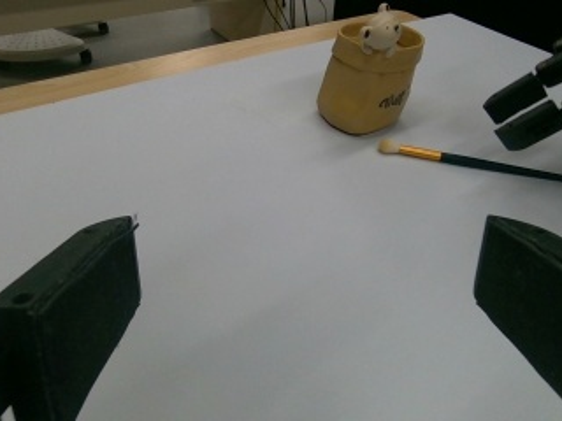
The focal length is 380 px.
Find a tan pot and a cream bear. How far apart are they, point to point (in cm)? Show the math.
Tan pot: pixel (366, 85), depth ~ 31.3 cm
Cream bear: pixel (381, 30), depth ~ 28.0 cm
Offset across the image ~ 3.0 cm
Depth offset = 31.3 - 28.0 = 3.3 cm
Distance = sqrt(offset across the image**2 + depth offset**2) = sqrt(3.0**2 + 3.3**2) = 4.5 cm
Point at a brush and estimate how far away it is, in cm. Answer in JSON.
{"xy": [389, 148], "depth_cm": 32.8}
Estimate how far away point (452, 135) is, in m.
0.357
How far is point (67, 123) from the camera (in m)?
0.337
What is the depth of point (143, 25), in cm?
208.4
